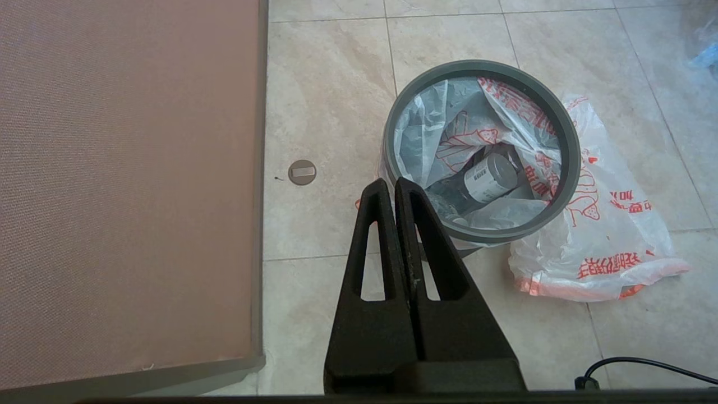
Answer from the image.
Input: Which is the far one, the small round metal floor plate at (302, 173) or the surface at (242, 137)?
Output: The small round metal floor plate at (302, 173)
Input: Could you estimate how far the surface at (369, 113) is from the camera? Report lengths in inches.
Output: 32.9 in
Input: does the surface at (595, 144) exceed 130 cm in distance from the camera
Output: Nope
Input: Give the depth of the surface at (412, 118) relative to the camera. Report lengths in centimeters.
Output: 51.3 cm
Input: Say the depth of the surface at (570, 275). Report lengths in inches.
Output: 22.9 in
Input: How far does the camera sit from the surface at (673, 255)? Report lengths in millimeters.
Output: 699 mm
